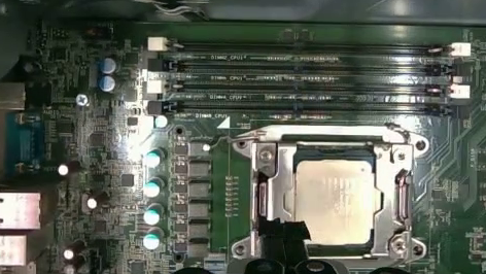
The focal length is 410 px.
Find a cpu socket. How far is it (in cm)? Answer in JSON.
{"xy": [339, 179], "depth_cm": 20.8}
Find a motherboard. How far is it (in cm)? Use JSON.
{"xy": [426, 149], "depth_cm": 21.7}
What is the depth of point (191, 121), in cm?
21.4
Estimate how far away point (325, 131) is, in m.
0.214
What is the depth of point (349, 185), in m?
0.209
